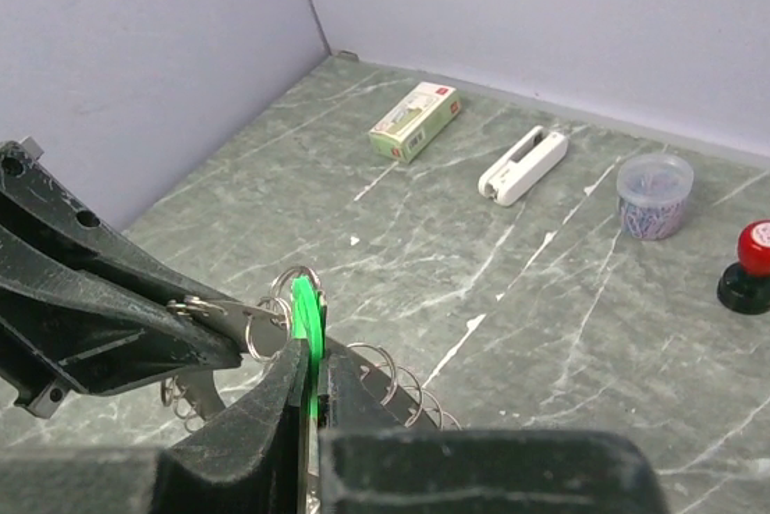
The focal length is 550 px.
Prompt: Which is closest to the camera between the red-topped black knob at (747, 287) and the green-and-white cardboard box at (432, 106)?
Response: The red-topped black knob.

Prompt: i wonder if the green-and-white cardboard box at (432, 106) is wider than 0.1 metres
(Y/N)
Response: N.

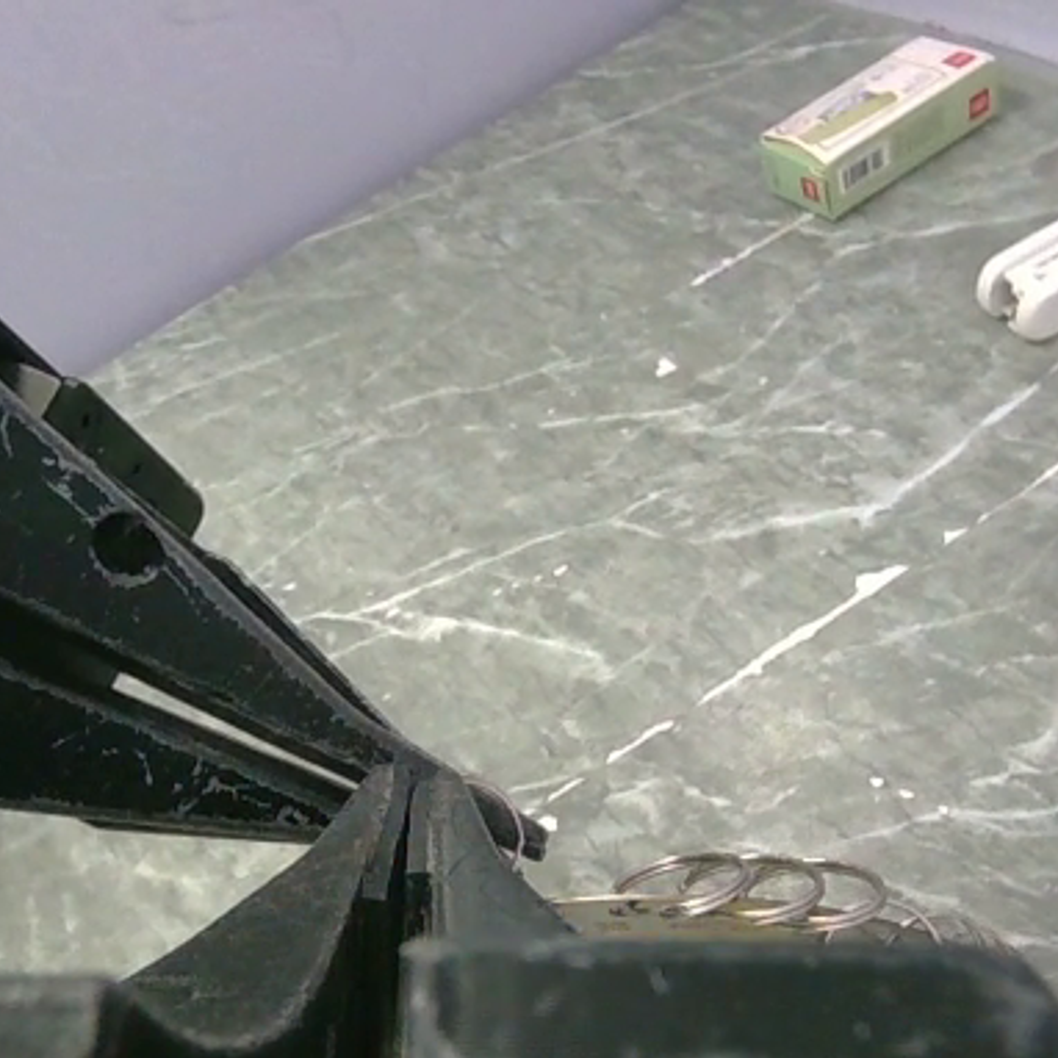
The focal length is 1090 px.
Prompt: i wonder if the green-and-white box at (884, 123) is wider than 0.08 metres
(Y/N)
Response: N.

